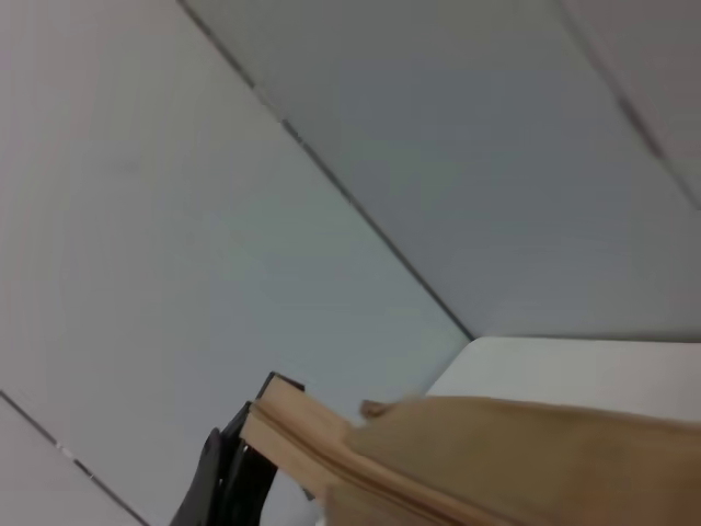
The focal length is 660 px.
I'd like the distance from the camera to the spot at pixel (426, 41). I need it in inches. Tell me briefly.
Answer:
Maybe 20.2 inches.
Give the depth of the spot at pixel (43, 297) relative to the camera. I need it in inches. Tell me briefly.
Answer:
That's 26.3 inches.
depth from camera for the spot at pixel (433, 195)
I need it in inches. Tell me briefly.
Answer:
Close to 25.9 inches.
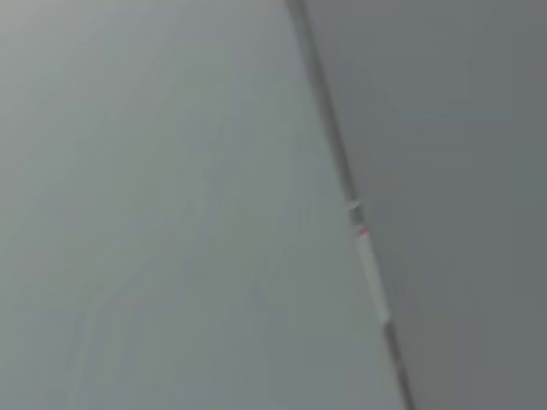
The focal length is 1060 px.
I'd like the distance from the camera to the spot at pixel (458, 11). I need it in inches. Tell me briefly.
Answer:
Maybe 33.6 inches.
Give the depth of the spot at pixel (412, 138) relative to the camera. I need it in inches. Tell me briefly.
Answer:
That's 36.3 inches.
depth from camera for the spot at pixel (343, 266)
I need it in inches. Tell me briefly.
Answer:
Close to 38.2 inches.
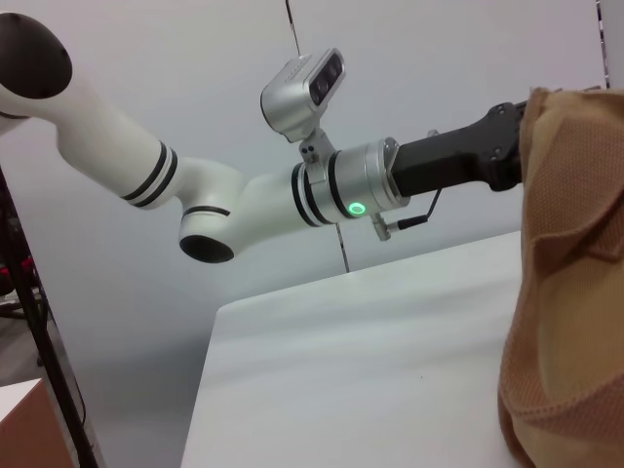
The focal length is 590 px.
I'd like the distance from the camera to the spot at pixel (220, 400). I need it in inches. Tell me briefly.
Answer:
Maybe 21.5 inches.
Give the depth of the spot at pixel (254, 365) relative to the camera. I need it in inches. Tell me briefly.
Answer:
That's 23.8 inches.
depth from camera for the spot at pixel (178, 287)
I need it in inches. Tell me briefly.
Answer:
Close to 32.8 inches.
